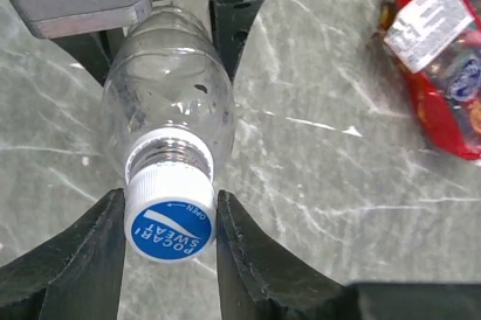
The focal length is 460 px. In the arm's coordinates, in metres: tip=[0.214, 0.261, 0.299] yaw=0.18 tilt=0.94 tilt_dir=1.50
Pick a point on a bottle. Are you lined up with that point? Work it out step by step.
Bottle: pixel (169, 104)
Spot straight below the gripper: (170, 202)
Gap right in the image ≈ 0.005 m
Gap up in the image ≈ 0.034 m
Image right, in the arm's axes = (cos(yaw), sin(yaw)) = (cos(0.18), sin(0.18)) = (0.984, 0.179)
Image up, in the arm's axes = (-sin(yaw), cos(yaw)) = (-0.179, 0.984)
Move = gap right · image right + gap up · image up = 0.005 · (0.984, 0.179) + 0.034 · (-0.179, 0.984) = (-0.001, 0.034) m
New position = tip + move = (0.214, 0.261) + (-0.001, 0.034) = (0.213, 0.295) m
Length of the move = √((-0.001)² + 0.034²) = 0.034 m
Lined up (within 0.02 m)? 0.034 ≥ 0.02, so no
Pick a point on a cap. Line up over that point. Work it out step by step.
Cap: pixel (171, 203)
Spot straight below the gripper: (170, 202)
Gap right in the image ≈ -0.005 m
Gap up in the image ≈ 0.001 m
Image right, in the arm's axes = (cos(yaw), sin(yaw)) = (cos(0.18), sin(0.18)) = (0.984, 0.179)
Image up, in the arm's axes = (-sin(yaw), cos(yaw)) = (-0.179, 0.984)
Move = gap right · image right + gap up · image up = -0.005 · (0.984, 0.179) + 0.001 · (-0.179, 0.984) = (-0.005, 0.000) m
New position = tip + move = (0.214, 0.261) + (-0.005, 0.000) = (0.209, 0.261) m
Length of the move = √((-0.005)² + 0.000²) = 0.005 m
Lined up before the move (within 0.02 m)? 0.005 < 0.02, so yes
